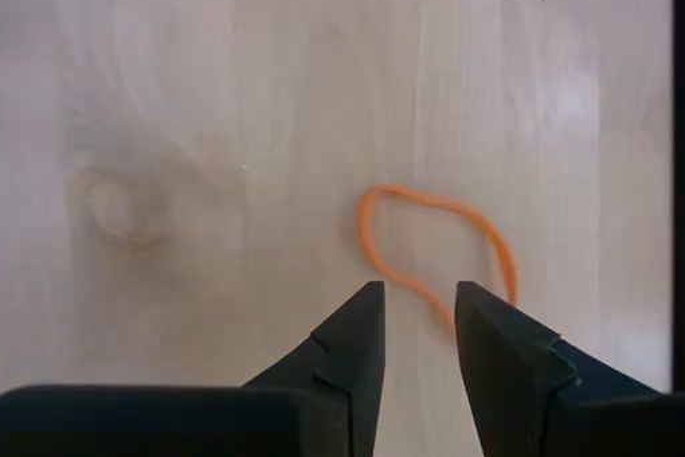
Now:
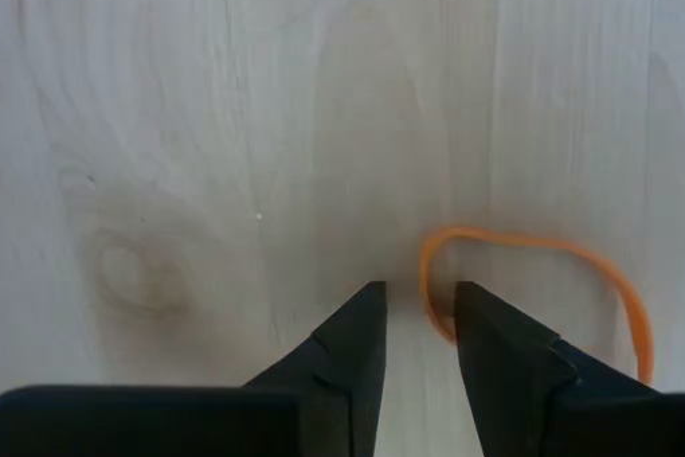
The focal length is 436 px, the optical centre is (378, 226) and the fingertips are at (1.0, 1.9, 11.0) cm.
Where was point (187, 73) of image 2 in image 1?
[196, 47]
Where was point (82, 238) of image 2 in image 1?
[75, 173]
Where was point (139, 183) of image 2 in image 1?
[142, 128]
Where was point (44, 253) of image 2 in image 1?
[34, 184]
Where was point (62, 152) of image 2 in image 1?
[71, 95]
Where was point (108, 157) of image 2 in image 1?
[115, 104]
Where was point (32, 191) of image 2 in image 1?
[35, 126]
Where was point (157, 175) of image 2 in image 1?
[160, 123]
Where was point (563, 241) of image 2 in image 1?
[456, 201]
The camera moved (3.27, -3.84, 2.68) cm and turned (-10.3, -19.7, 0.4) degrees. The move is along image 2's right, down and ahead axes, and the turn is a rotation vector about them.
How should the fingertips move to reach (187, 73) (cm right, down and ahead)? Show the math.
Same point in image 1: (196, 47)
Lens distortion: small
Without the rotation = (196, 47) rotated by (10.3, 19.7, -0.4) degrees = (346, -33)
Parallax in x = 346 - 187 = 159 px
Pixels from centre = 346 - 378 = -32 px
Depth = (focal length * move right - pixels from centre * move ahead) / parallax = (436 * 3.27 - (-32) * 2.68) / 159 = (1425.72 - (-85.76)) / 159 = 1511.48 / 159 = 9.5 cm
Right of the camera = (x - centre x) * depth / focal length = (187 - 378) * 9.5 / 436 = -4.2 cm
Down from the camera = (y - centre y) * depth / focal length = (73 - 226) * 9.5 / 436 = -3.3 cm
From the fingertips = (right, down, depth) - fingertips = (-4.2, -3.3, 9.5) - (1.0, 1.9, 11.0) = (-5.2, -5.2, -1.5) cm
Between the fingers? no
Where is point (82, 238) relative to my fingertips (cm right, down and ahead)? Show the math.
Same point in image 1: (75, 173)
Lens distortion: small
Without the rotation = (75, 173) rotated by (10.3, 19.7, -0.4) degrees = (254, 106)
Parallax in x = 254 - 82 = 172 px
Pixels from centre = 254 - 378 = -124 px
Depth = (focal length * move right - pixels from centre * move ahead) / parallax = (436 * 3.27 - (-124) * 2.68) / 172 = (1425.72 - (-332.32)) / 172 = 1758.04 / 172 = 10.2 cm
Right of the camera = (x - centre x) * depth / focal length = (82 - 378) * 10.2 / 436 = -6.9 cm
Down from the camera = (y - centre y) * depth / focal length = (238 - 226) * 10.2 / 436 = 0.3 cm
From the fingertips = (right, down, depth) - fingertips = (-6.9, 0.3, 10.2) - (1.0, 1.9, 11.0) = (-7.9, -1.6, -0.8) cm
Between the fingers? no
